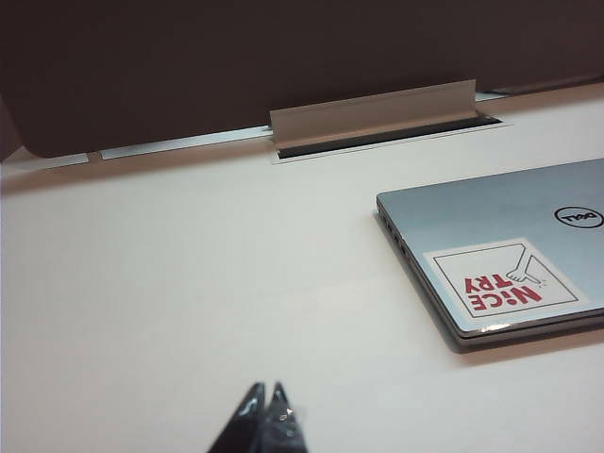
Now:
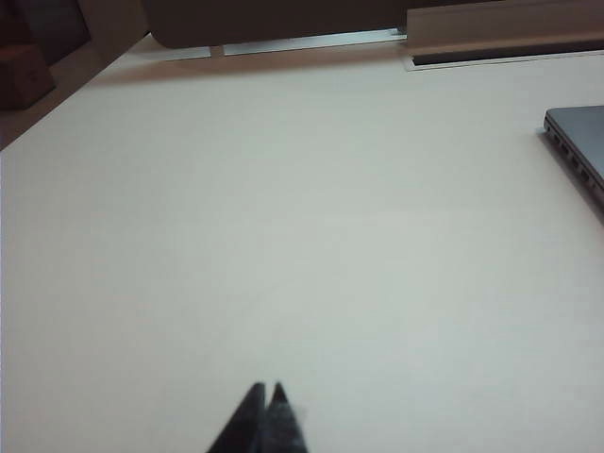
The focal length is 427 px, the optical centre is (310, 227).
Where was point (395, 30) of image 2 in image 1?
[265, 127]
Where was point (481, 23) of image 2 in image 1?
[334, 118]
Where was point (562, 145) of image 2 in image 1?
[388, 225]
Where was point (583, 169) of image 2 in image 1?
[401, 244]
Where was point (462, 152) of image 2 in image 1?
[311, 237]
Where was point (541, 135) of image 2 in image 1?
[376, 215]
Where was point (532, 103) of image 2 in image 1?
[372, 186]
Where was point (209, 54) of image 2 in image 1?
[87, 159]
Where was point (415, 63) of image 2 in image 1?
[280, 156]
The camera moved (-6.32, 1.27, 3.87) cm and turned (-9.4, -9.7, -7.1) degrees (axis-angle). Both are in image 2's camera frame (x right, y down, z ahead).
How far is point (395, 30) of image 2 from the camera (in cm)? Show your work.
In image 1: (265, 127)
Lens distortion: small
With the camera's turn undone = (265, 127) rotated by (9.4, 9.7, 7.1) degrees = (355, 49)
Parallax in x = 355 - 395 = -40 px
Pixels from centre = 355 - 310 = 45 px
Depth = (focal length * move right - pixels from centre * move ahead) / parallax = (427 * (-6.32) - 45 * 3.87) / (-40) = (-2698.64 - 174.15) / (-40) = -2872.79 / (-40) = 71.8 cm
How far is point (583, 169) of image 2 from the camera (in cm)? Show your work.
In image 1: (401, 244)
Lens distortion: small
With the camera's turn undone = (401, 244) rotated by (9.4, 9.7, 7.1) degrees = (482, 189)
Parallax in x = 482 - 583 = -101 px
Pixels from centre = 482 - 310 = 172 px
Depth = (focal length * move right - pixels from centre * move ahead) / parallax = (427 * (-6.32) - 172 * 3.87) / (-101) = (-2698.64 - 665.64) / (-101) = -3364.28 / (-101) = 33.3 cm
